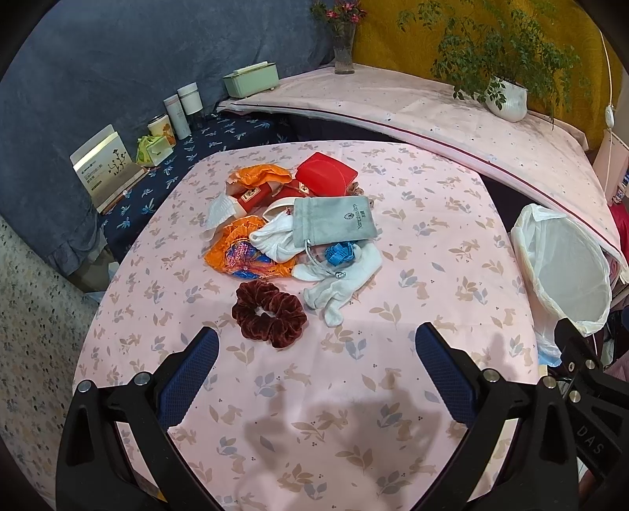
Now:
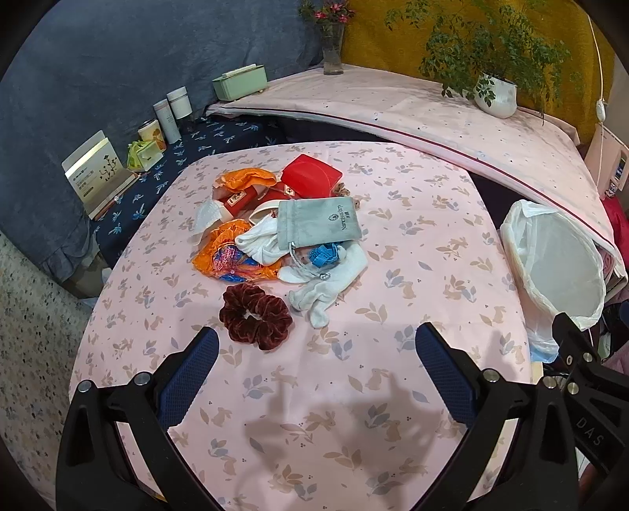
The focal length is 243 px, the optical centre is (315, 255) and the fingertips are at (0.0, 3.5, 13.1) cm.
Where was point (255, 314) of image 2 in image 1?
[269, 311]
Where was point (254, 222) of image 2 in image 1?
[268, 219]
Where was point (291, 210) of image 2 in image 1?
[307, 207]
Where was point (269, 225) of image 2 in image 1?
[284, 222]
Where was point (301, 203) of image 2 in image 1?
[317, 201]
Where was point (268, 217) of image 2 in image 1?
[283, 215]
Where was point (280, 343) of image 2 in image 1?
[294, 341]
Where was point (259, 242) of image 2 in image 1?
[273, 239]
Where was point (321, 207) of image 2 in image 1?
[336, 205]
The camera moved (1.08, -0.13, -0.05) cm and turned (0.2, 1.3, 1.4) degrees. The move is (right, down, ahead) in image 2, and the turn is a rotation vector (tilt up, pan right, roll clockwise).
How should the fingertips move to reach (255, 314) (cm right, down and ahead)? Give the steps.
Match in image 1: (269, 311)
Lens distortion: small
With the camera's turn undone = (269, 311) rotated by (-0.2, -1.3, -1.4) degrees = (265, 313)
Shift in x = 265 - 255 = 10 px
Pixels from centre = 265 - 315 = -50 px
Depth = (focal length · move right - pixels from centre · move ahead) / shift = (243 · 1.08 - (-50) · (-0.05)) / 10 = (262.44 - 2.5) / 10 = 259.94 / 10 = 26.0 cm
Right of the camera ≈ -6.7 cm
Down from the camera ≈ 6.6 cm
From the fingertips = (right, down, depth) - fingertips = (-6.7, 6.6, 26.0) - (0.0, 3.5, 13.1) = (-6.7, 3.1, 12.9) cm
Between the fingers? no
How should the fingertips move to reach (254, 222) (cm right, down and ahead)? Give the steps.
Match in image 1: (268, 219)
Lens distortion: small
With the camera's turn undone = (268, 219) rotated by (-0.2, -1.3, -1.4) degrees = (261, 221)
Shift in x = 261 - 254 = 7 px, too small to triangulate
Depth by eye ≈ 33.3 cm
Right of the camera ≈ -8.6 cm
Down from the camera ≈ -4.7 cm
From the fingertips = (right, down, depth) - fingertips = (-8.6, -4.7, 33.3) - (0.0, 3.5, 13.1) = (-8.6, -8.2, 20.2) cm
Between the fingers? no
